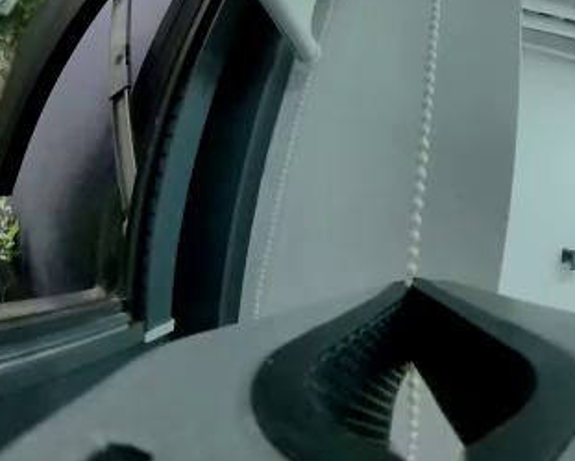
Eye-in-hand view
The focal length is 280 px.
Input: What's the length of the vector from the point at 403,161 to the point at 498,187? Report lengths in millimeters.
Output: around 86 mm
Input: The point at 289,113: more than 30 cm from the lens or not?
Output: no
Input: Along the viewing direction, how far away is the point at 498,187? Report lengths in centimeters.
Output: around 18.4 cm
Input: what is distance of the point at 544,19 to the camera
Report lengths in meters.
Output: around 0.815 m
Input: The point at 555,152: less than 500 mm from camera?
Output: no
